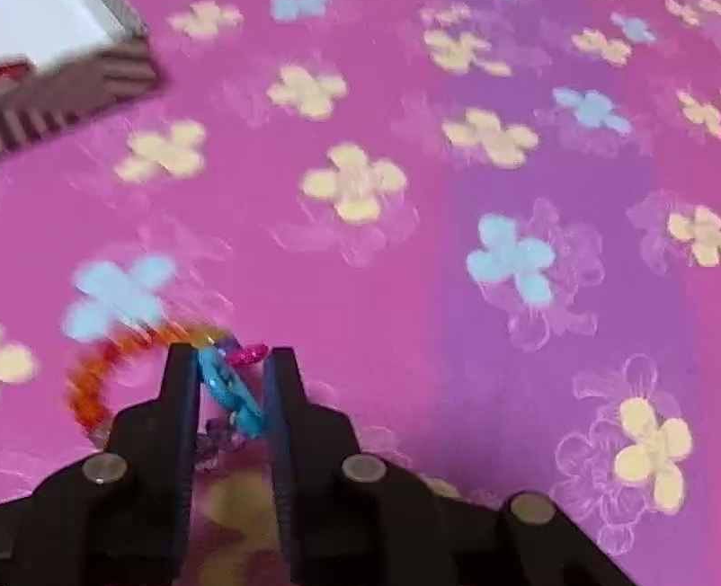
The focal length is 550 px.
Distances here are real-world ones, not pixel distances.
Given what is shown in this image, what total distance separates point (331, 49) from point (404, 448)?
0.697ft

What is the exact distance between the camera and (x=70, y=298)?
6.97 inches

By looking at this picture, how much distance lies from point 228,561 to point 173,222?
12.7cm

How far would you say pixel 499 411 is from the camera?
0.17 metres

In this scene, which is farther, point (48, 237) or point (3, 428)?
point (48, 237)

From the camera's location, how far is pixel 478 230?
0.21 metres

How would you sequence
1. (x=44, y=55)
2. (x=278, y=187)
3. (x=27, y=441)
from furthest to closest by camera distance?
1. (x=44, y=55)
2. (x=278, y=187)
3. (x=27, y=441)

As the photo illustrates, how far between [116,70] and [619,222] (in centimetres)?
23.9

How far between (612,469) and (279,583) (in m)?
0.11

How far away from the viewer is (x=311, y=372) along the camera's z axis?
0.17 m

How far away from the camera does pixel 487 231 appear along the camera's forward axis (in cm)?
21.4

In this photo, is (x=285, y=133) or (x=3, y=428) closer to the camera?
(x=3, y=428)

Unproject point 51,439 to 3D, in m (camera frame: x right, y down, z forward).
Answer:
(-0.093, 0.049, 0.148)

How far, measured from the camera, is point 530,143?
248mm

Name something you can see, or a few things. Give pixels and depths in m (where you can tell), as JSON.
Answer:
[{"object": "striped box", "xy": [31, 110], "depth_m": 0.204}, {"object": "beaded bracelet", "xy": [104, 361]}]

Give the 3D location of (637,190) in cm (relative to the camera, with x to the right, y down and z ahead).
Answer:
(13.6, -4.3, 23.8)

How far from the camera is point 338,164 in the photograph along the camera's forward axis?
227mm

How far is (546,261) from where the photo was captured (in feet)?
0.68
